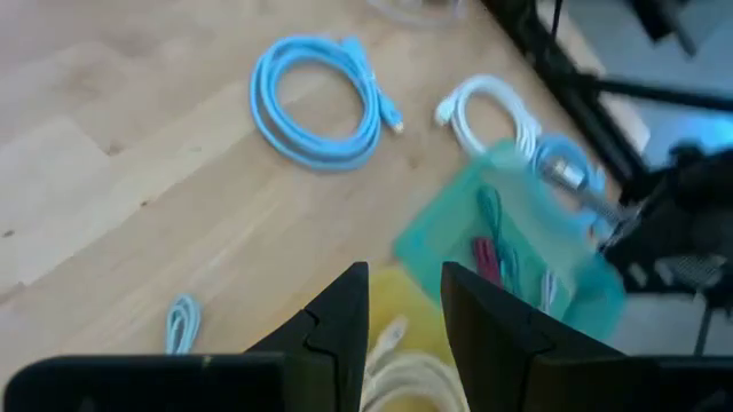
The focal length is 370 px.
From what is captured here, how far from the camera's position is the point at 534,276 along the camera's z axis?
0.478 metres

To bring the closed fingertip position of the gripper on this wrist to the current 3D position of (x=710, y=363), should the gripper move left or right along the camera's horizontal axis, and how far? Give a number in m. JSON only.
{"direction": "right", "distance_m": 0.022}

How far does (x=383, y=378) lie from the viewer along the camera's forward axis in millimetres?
317

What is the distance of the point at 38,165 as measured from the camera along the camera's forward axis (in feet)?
0.901

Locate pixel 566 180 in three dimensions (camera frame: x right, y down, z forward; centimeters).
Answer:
(29.1, -4.3, 54.5)

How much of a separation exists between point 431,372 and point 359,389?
0.920 ft

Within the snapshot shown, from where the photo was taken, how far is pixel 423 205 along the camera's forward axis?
0.425 meters

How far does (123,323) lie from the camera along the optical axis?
27.6cm

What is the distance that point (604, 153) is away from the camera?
0.597m

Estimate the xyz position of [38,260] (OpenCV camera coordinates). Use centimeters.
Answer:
(-23.7, 3.6, 26.2)

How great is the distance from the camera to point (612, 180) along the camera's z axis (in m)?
0.608

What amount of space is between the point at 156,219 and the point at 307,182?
0.445ft

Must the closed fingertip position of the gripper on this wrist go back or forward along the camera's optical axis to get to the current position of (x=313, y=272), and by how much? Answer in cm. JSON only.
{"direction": "forward", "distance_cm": 24.0}

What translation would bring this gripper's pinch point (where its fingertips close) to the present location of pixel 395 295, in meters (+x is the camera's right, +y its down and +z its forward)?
(0.016, 0.069, 0.269)

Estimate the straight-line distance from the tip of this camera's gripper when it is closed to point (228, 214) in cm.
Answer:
25.7

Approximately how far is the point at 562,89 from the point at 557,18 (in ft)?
0.395

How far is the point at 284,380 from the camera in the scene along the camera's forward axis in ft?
0.118

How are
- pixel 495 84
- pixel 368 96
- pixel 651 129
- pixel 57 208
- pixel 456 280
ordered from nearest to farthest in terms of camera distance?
1. pixel 456 280
2. pixel 57 208
3. pixel 368 96
4. pixel 495 84
5. pixel 651 129

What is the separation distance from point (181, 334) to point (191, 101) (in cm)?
20.3

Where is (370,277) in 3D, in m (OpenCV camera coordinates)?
(0.001, 0.068, 0.373)

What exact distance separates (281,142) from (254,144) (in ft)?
0.083

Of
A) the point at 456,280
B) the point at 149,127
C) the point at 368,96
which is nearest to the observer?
the point at 456,280

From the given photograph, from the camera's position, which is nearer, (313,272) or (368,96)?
(313,272)

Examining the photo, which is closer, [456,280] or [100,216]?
[456,280]

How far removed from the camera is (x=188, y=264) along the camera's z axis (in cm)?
30.5

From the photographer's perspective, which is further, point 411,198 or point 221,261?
point 411,198

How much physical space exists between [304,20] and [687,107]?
1.655 ft
